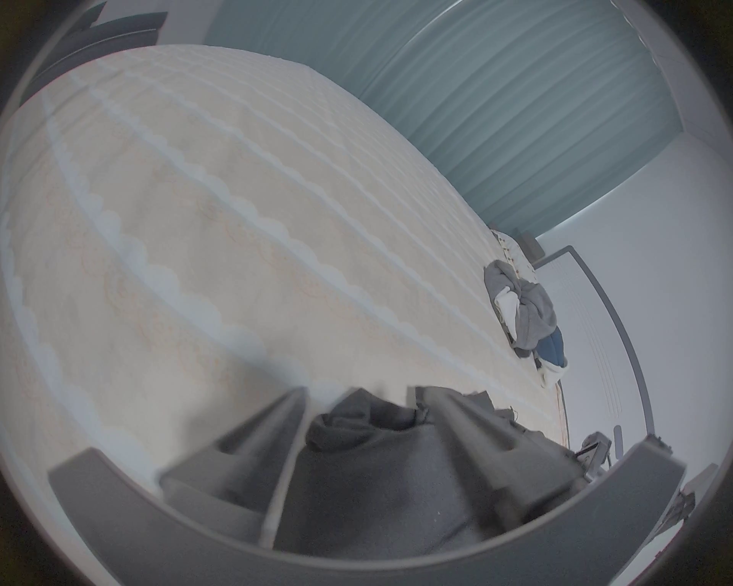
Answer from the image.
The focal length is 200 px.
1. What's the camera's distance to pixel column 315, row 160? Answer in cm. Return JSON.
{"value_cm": 21.1}
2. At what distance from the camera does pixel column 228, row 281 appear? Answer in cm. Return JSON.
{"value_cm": 10.0}
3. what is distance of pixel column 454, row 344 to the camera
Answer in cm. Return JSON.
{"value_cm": 22.0}
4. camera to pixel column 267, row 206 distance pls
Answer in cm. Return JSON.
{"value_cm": 14.0}
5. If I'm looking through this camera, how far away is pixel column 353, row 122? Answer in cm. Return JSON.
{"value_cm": 41.5}
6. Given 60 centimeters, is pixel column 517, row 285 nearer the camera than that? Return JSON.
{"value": true}
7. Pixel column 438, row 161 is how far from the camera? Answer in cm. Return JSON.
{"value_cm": 118.6}
